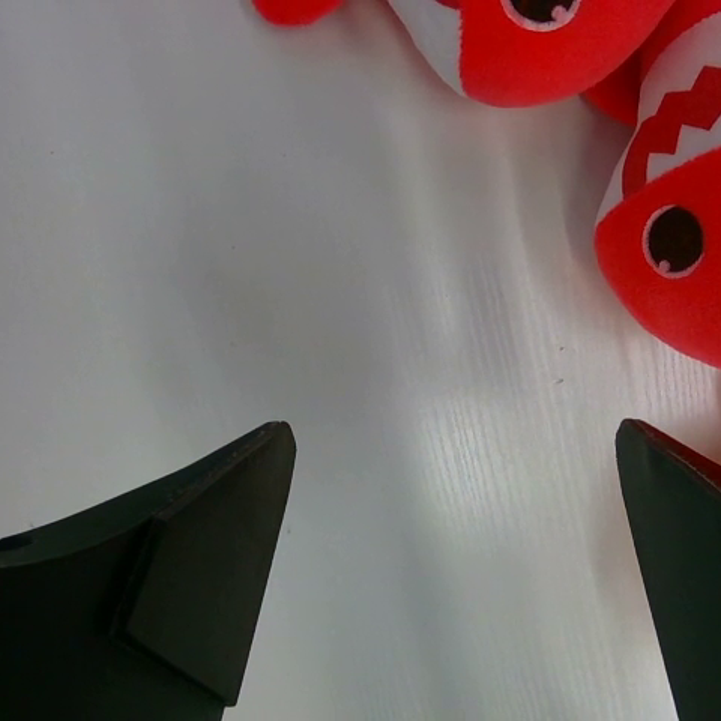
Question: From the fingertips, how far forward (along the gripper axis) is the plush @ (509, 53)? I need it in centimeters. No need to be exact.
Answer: 11 cm

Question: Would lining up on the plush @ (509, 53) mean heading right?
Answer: yes

